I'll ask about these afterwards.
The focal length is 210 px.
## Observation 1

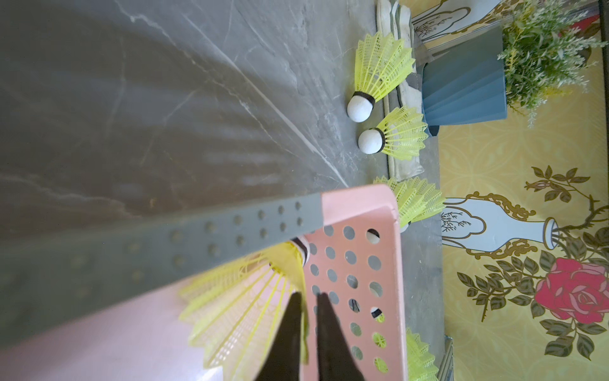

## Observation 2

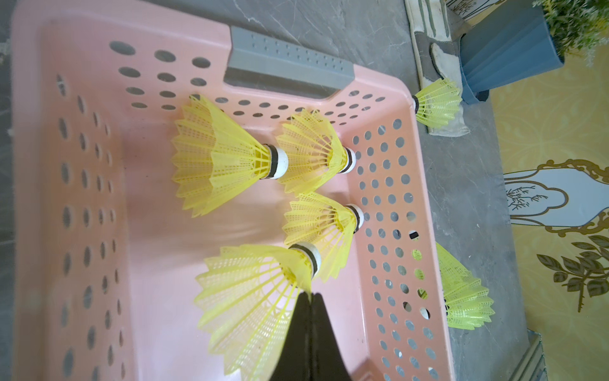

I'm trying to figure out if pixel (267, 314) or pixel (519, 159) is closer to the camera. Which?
Pixel (267, 314)
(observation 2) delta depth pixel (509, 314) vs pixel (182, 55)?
343 mm
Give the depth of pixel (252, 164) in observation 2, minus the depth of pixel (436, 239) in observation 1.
-361 mm
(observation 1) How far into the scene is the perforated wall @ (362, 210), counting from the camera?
91 mm
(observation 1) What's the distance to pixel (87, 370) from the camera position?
86 mm
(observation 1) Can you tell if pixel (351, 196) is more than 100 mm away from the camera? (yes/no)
No
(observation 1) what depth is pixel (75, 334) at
84 mm
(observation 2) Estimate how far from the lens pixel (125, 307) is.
121 mm
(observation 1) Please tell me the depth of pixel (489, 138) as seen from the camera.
522 mm
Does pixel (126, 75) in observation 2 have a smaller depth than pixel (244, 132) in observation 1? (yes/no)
Yes
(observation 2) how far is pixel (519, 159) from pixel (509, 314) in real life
345 mm
